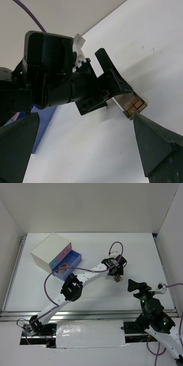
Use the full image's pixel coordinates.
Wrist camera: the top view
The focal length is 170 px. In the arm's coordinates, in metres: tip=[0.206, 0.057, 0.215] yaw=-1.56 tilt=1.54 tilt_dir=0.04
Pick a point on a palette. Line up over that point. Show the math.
Palette: pixel (134, 104)
Spot straight below the gripper: (173, 165)
Error right in the picture ≈ -0.046 m
Error up in the picture ≈ 0.138 m
Picture right, in the arm's axes = (cos(yaw), sin(yaw)) = (cos(-1.56), sin(-1.56)) = (0.011, -1.000)
Picture up, in the arm's axes = (-sin(yaw), cos(yaw)) = (1.000, 0.011)
Move = error right × picture right + error up × picture up = -0.046 × (0.011, -1.000) + 0.138 × (1.000, 0.011) = (0.137, 0.048) m
New position = tip + move = (0.206, 0.057) + (0.137, 0.048) = (0.343, 0.105) m
Length of the move = √(0.137² + 0.048²) = 0.145 m
Lined up to begin with (within 0.02 m)? 0.145 ≥ 0.02, so no
